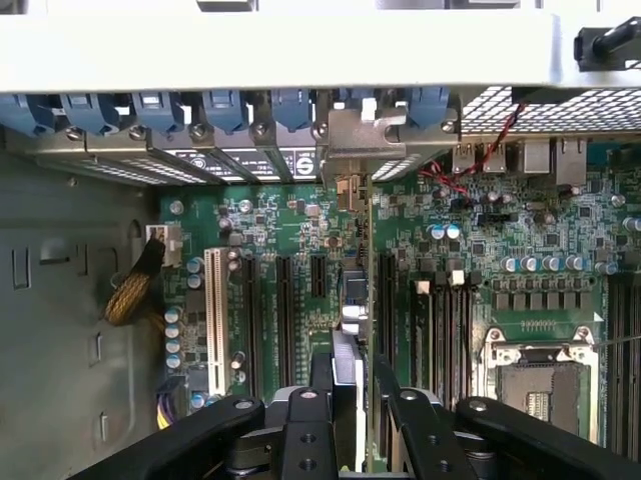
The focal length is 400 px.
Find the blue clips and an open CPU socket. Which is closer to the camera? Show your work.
Blue clips: at (224, 108), depth ~ 11.5 cm
Open CPU socket: at (540, 385), depth ~ 24.2 cm
Comparison: 11.5 < 24.2
Answer: blue clips
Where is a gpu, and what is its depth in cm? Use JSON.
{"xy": [354, 305], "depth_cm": 14.5}
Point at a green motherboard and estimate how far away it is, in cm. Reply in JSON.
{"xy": [280, 216], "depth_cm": 23.9}
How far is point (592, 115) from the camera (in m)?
0.169
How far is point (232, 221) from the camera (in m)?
0.239
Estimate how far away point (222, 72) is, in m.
0.086
